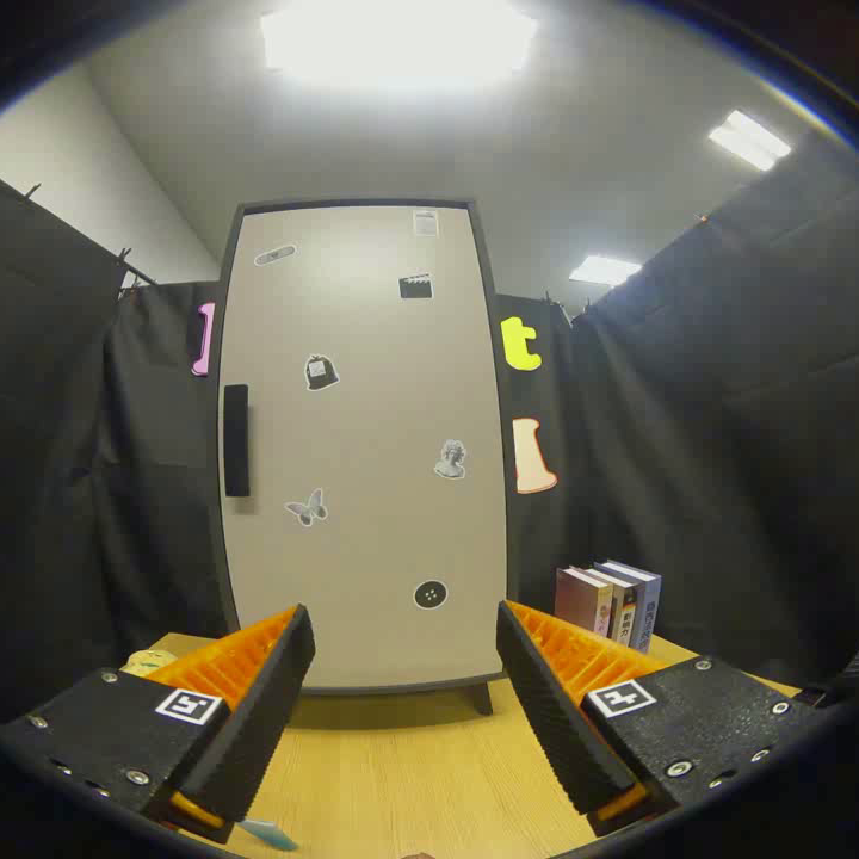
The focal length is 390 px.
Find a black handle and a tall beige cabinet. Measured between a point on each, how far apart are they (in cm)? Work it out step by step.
Black handle: pixel (236, 439), depth ≈ 38.4 cm
Tall beige cabinet: pixel (362, 453), depth ≈ 40.6 cm
Offset across the image ≈ 13.3 cm
Depth offset = 40.6 - 38.4 = 2.2 cm
Total distance = sqrt(offset across the image^2 + depth offset^2) = sqrt(13.3^2 + 2.2^2) = 13.5 cm
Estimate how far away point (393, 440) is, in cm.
41.1
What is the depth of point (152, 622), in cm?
88.6
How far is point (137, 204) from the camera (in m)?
1.278
